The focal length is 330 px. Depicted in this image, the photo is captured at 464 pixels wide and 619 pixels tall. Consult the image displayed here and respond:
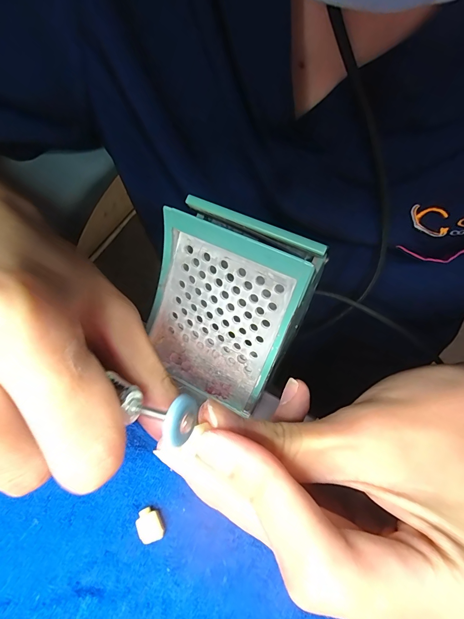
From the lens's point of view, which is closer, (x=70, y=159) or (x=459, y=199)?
(x=459, y=199)

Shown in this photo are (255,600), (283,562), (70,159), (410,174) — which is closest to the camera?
(283,562)

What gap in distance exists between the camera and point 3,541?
0.152m

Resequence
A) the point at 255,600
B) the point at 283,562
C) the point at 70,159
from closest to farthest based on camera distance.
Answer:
the point at 283,562
the point at 255,600
the point at 70,159

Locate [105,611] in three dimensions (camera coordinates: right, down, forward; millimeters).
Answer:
(-53, 128, 137)

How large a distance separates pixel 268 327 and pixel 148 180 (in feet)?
0.588

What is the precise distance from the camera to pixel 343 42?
166 millimetres

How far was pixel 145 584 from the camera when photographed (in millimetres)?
143

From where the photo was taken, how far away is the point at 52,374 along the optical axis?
0.269ft

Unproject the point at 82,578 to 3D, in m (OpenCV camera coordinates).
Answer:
(-0.066, 0.119, 0.144)

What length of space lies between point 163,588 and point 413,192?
268 mm

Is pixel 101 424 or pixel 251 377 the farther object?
pixel 251 377

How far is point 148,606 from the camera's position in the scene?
0.139 meters

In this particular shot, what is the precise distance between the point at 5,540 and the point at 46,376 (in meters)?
0.130

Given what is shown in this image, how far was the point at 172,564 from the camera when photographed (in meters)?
0.146

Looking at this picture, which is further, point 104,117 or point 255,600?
point 104,117

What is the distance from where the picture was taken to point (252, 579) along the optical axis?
143 millimetres

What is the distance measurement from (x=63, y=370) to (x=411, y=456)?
0.108 meters

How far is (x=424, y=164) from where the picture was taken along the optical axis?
207 mm

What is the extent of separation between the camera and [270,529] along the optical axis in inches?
3.33

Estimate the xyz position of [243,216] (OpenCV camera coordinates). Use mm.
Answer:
(6, -46, 163)

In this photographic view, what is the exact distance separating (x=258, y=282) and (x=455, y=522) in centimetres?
10.9

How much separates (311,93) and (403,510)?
210mm
